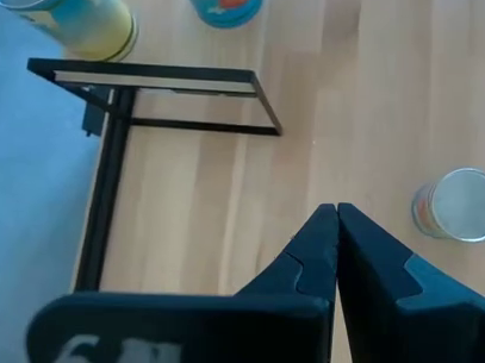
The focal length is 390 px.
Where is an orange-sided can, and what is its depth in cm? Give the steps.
Location: (461, 202)
Endpoints: (458, 169), (458, 241)
Apparent span = 241 − 169 = 72 px
Actual span ≈ 6.7 cm
Depth = focal length × actual span ÷ apparent span = 390 × 6.7 ÷ 72 = 36.3 cm
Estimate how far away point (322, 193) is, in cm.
46.9
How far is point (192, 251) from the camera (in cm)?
46.8
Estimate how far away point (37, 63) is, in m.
0.332
